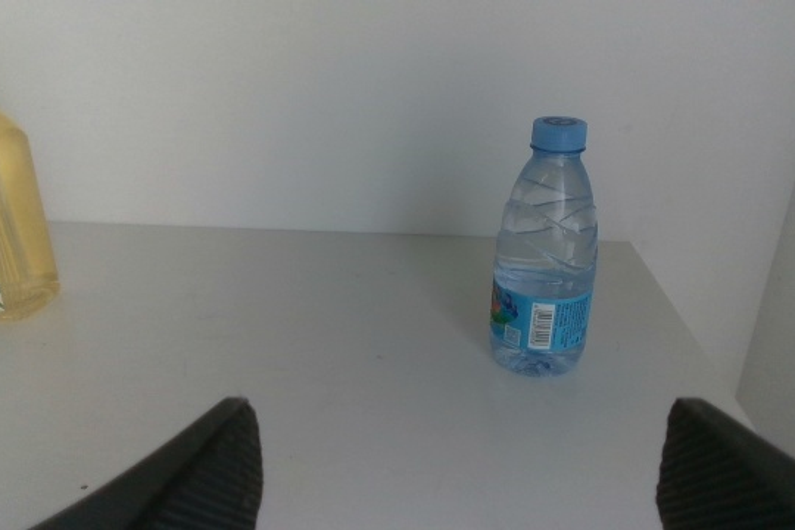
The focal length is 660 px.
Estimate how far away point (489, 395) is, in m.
0.434
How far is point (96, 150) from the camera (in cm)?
61.9
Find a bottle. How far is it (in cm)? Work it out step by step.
Pixel: (545, 245)
Edge pixels: (534, 376), (560, 118)
Size in pixels = sqrt((560 - 534)^2 + (376 - 118)^2) = 259 px
Actual size ≈ 16.7 cm
Depth = focal length * actual size / size in pixels = 660 * 16.7 / 259 = 42.6 cm
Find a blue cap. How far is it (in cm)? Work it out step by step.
Pixel: (558, 133)
Edge pixels: (532, 134), (586, 134)
Size in pixels = 586 - 532 = 54 px
Actual size ≈ 3.1 cm
Depth = focal length * actual size / size in pixels = 660 * 3.1 / 54 = 37.9 cm
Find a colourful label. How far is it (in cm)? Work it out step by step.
Pixel: (539, 324)
Edge pixels: (492, 313), (586, 325)
Size in pixels = sqrt((586 - 492)^2 + (325 - 313)^2) = 95 px
Actual size ≈ 6.1 cm
Depth = focal length * actual size / size in pixels = 660 * 6.1 / 95 = 42.4 cm
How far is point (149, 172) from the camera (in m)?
0.630
